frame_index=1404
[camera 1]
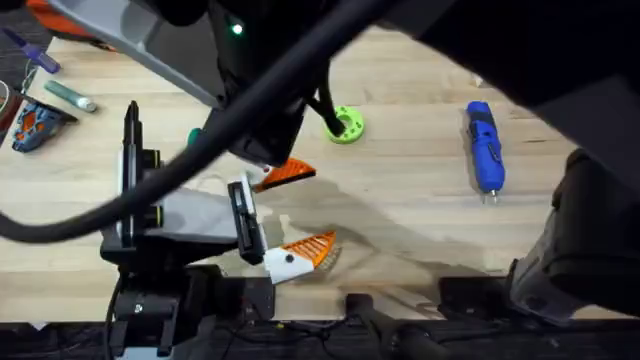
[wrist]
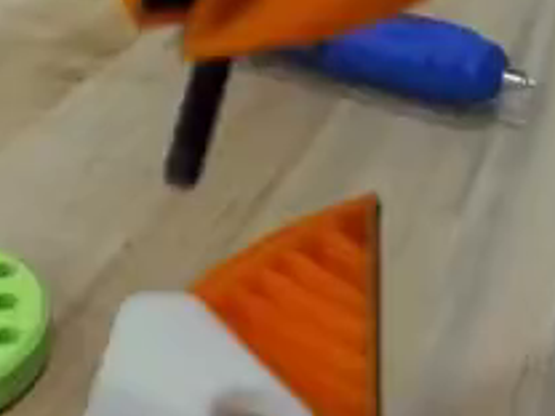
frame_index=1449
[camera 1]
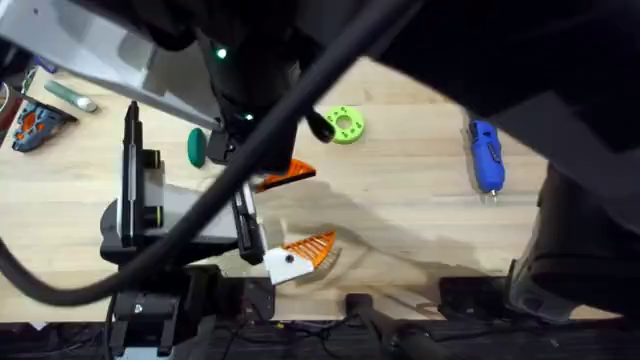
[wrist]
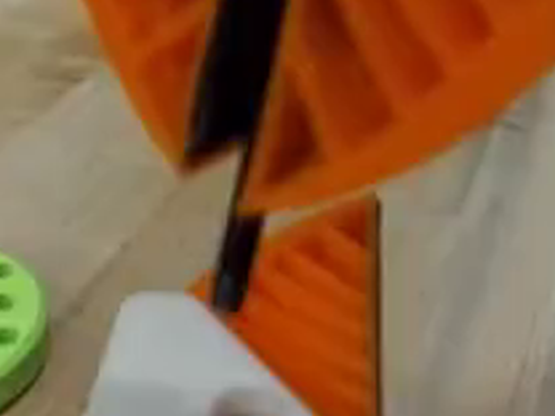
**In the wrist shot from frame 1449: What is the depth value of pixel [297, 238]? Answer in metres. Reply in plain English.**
The estimated depth of pixel [297, 238] from the camera is 0.164 m.

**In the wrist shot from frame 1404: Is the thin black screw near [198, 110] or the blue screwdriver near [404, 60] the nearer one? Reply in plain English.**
Of the thin black screw near [198, 110] and the blue screwdriver near [404, 60], nearest the camera position is the thin black screw.

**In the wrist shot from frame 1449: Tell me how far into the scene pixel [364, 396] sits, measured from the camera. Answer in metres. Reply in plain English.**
The camera is separated from pixel [364, 396] by 0.133 m.

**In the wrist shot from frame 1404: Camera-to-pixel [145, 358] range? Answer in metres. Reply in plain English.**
Pixel [145, 358] lies at roughly 0.121 m from the camera.

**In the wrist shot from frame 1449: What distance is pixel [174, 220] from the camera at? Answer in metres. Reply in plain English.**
The photo places pixel [174, 220] at a depth of 0.458 m.

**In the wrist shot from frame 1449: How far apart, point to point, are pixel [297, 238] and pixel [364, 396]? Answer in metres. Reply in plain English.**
The distance of pixel [297, 238] from pixel [364, 396] is about 0.038 m.

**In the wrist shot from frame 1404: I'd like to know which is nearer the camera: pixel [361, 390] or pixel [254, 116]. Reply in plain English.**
Looking at pixel [361, 390] and pixel [254, 116], what sits nearer the lens is pixel [361, 390].

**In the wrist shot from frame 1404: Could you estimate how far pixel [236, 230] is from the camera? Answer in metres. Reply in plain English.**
The camera's distance to pixel [236, 230] comes out to 0.452 m.

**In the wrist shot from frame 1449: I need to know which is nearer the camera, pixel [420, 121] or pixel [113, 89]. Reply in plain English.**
When pixel [420, 121] and pixel [113, 89] are compared by distance to the camera, the closer is pixel [420, 121].

